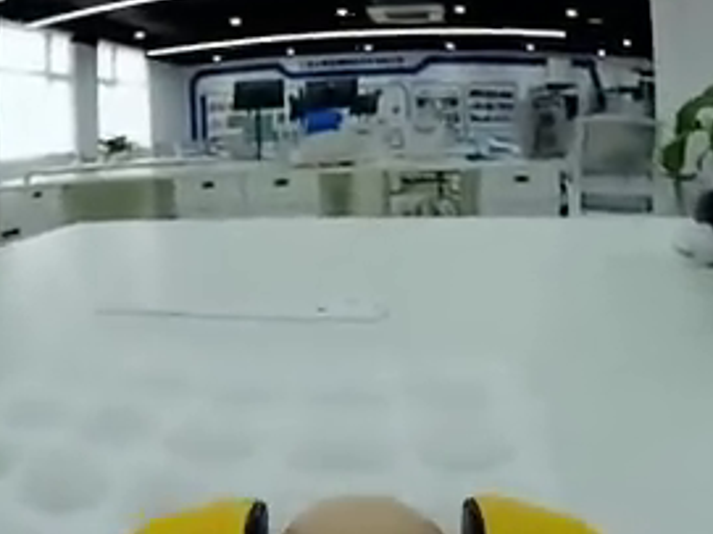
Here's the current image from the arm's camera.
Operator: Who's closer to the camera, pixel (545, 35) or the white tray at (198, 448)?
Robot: It's the white tray at (198, 448).
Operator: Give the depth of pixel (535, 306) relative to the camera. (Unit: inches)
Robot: Estimated at 20 in.
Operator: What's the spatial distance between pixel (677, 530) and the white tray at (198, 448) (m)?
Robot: It comes to 0.22 m.
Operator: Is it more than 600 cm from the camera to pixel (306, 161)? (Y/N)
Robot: N
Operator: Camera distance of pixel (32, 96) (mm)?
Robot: The depth is 4949 mm.
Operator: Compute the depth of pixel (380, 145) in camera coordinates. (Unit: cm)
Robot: Its depth is about 323 cm.
